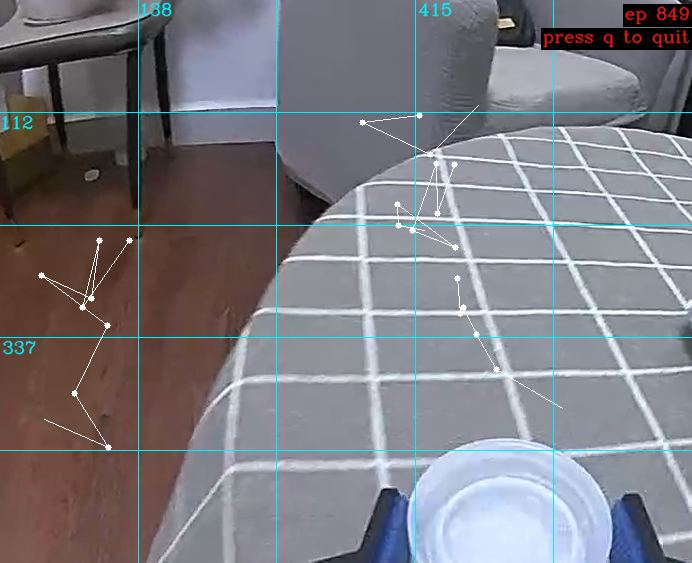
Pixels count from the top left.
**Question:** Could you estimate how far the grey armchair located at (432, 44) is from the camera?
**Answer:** approximately 81.3 centimeters

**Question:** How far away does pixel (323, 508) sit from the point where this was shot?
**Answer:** approximately 14.7 centimeters

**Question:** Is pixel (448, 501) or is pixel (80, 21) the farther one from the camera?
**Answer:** pixel (80, 21)

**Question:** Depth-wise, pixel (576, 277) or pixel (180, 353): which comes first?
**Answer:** pixel (576, 277)

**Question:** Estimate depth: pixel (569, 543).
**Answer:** approximately 11.4 centimeters

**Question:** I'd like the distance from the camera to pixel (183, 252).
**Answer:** approximately 121.8 centimeters

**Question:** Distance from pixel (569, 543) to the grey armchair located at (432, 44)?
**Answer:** approximately 79.4 centimeters

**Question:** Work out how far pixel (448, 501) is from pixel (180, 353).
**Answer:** approximately 90.4 centimeters

